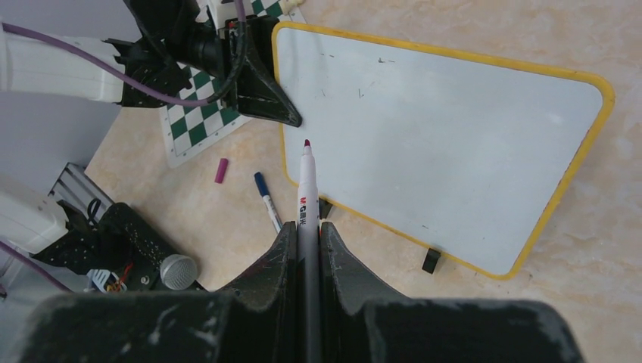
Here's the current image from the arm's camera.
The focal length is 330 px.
Q1. To make space for a caption beside the yellow strip, away from the purple plastic marker cap @ <223, 162>, should the image be padded on the right or left edge?
A) right
B) left
A1. A

Q2. Should the camera swing left or right to carry the yellow strip away from the centre of the view?
A) right
B) left
A2. B

Q3. Suppose someone insists the purple plastic marker cap @ <223, 162> is not closer to the camera than the yellow strip. Are they wrong or right?
A) wrong
B) right
A3. B

Q4. Would a line sliding down from the top of the photo reach the yellow strip before the purple plastic marker cap @ <223, 162>?
A) yes
B) no
A4. A

Q5. A gripper starting at the camera moves straight at a fixed speed. Which of the purple plastic marker cap @ <223, 162> or the yellow strip takes more time to reach?
A) the purple plastic marker cap
B) the yellow strip
A5. A

Q6. Someone directly behind the camera, looking where it looks, wants to face the purple plastic marker cap @ <223, 162>. Should they turn right or left?
A) left
B) right
A6. A

